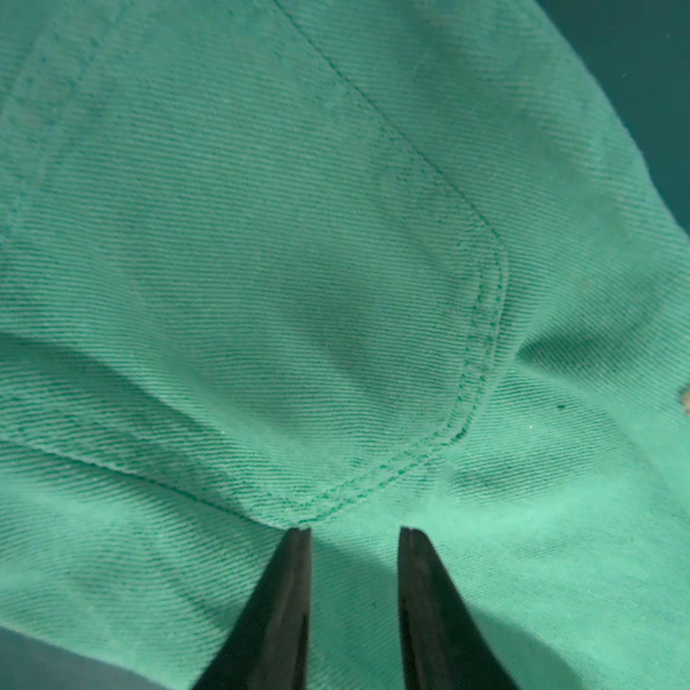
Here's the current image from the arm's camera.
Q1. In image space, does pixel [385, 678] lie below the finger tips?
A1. Yes.

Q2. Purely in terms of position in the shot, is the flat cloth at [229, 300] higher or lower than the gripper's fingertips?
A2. In the shot, the flat cloth at [229, 300] appears higher than the gripper's fingertips.

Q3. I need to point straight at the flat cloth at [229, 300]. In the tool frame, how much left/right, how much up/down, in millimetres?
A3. Move the gripper 36 mm left and 49 mm up.

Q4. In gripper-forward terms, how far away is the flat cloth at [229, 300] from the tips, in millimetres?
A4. Around 36 mm to go.

